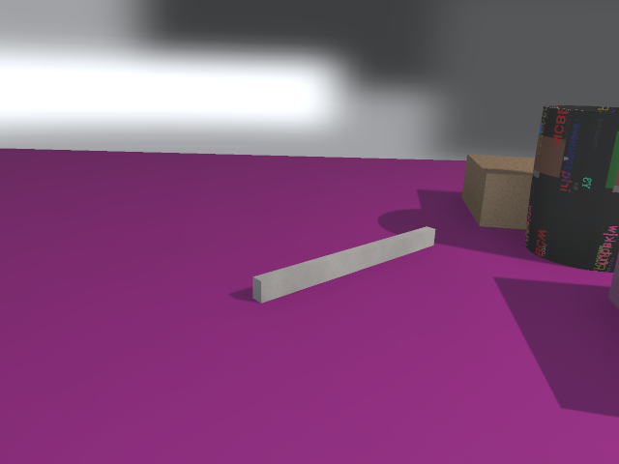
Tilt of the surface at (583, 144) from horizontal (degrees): 90 deg
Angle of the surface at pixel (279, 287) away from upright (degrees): 0 deg
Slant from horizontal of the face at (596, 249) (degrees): 86 deg
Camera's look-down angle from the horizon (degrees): 18 deg
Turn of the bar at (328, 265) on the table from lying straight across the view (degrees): 41 deg
